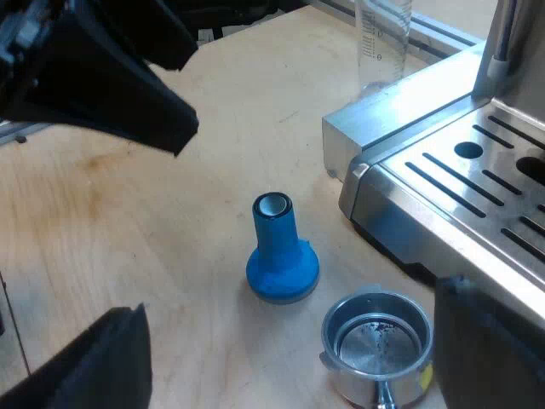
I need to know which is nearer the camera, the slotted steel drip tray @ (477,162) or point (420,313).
That's point (420,313).
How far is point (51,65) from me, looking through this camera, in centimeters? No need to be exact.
Roughly 20 centimeters.
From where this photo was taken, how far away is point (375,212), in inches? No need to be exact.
Depth: 14 inches.
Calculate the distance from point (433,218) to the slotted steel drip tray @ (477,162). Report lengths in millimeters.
About 59 millimeters apart.
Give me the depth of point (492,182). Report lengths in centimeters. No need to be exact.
The depth is 33 centimeters.
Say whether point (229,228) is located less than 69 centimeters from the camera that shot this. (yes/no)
Yes.
